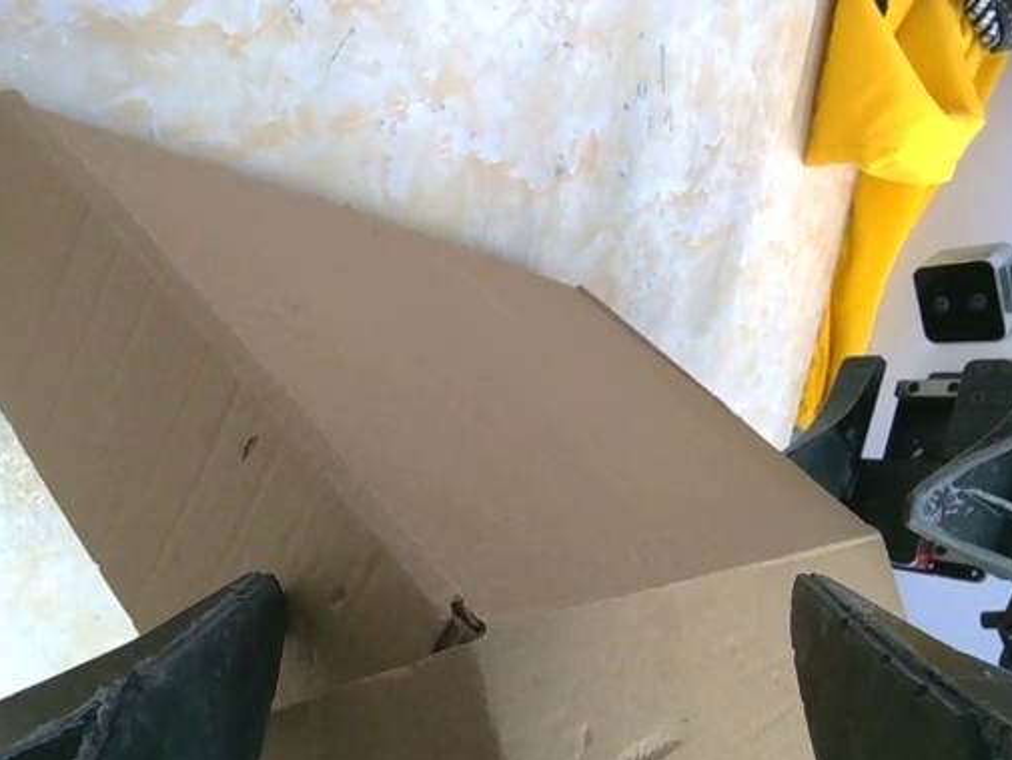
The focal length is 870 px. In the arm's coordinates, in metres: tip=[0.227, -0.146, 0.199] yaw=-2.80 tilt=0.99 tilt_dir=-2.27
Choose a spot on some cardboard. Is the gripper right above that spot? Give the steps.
Cardboard: pixel (321, 402)
Where the gripper would land: (538, 593)
Offset right in the picture ≈ -0.006 m
Offset up in the picture ≈ 0.027 m
Picture right, in the arm's axes = (cos(yaw), sin(yaw)) = (cos(-2.80), sin(-2.80)) = (-0.942, -0.335)
Picture up, in the arm's axes = (-sin(yaw), cos(yaw)) = (0.335, -0.942)
Move = offset right · picture right + offset up · picture up = -0.006 · (-0.942, -0.335) + 0.027 · (0.335, -0.942) = (0.015, -0.023) m
Goal = tip + move = (0.227, -0.146) + (0.015, -0.023) = (0.242, -0.169) m
Length of the move = √(0.015² + (-0.023)²) = 0.027 m
Lined up (within 0.02 m)? 0.027 ≥ 0.02, so no
